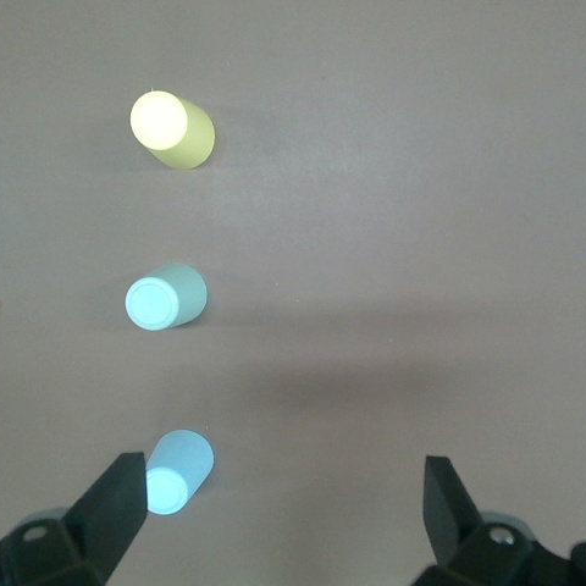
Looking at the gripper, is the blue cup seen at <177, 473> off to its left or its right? left
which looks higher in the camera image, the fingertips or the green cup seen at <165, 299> the green cup seen at <165, 299>
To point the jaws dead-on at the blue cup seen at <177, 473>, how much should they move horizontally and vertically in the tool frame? left: 14.3 cm, down: 17.5 cm
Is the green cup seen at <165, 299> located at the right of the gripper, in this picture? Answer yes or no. no
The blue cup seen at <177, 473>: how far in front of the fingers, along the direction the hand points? 33.3 cm
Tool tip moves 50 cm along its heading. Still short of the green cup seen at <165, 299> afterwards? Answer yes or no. no
